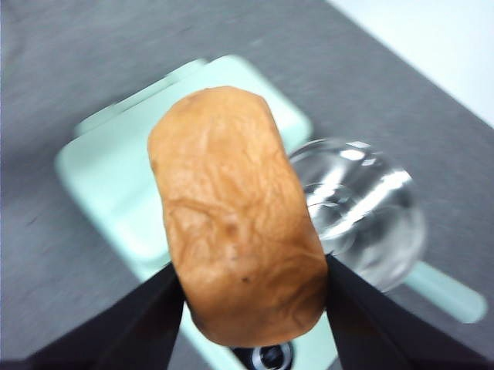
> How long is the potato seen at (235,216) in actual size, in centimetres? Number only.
8.7
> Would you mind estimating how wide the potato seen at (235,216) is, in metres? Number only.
0.045
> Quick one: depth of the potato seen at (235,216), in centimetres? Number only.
10.3
